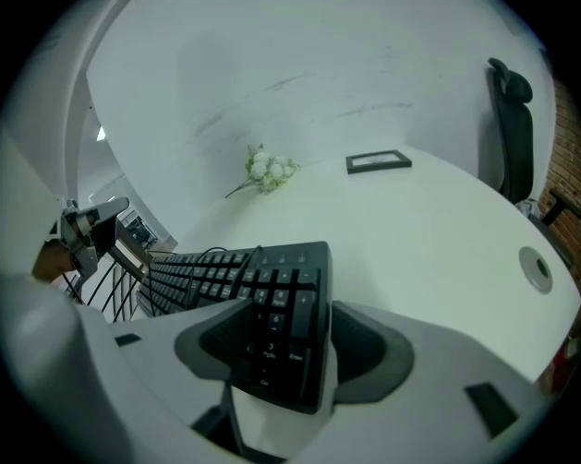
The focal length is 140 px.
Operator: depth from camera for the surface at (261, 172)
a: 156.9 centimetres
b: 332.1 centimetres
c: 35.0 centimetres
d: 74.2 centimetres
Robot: c
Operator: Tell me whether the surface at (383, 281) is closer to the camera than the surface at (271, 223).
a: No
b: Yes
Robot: b
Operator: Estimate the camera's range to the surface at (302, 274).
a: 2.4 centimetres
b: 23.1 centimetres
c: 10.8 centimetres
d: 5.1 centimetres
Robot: c
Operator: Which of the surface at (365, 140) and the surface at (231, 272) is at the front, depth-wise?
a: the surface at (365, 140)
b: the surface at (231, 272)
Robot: b
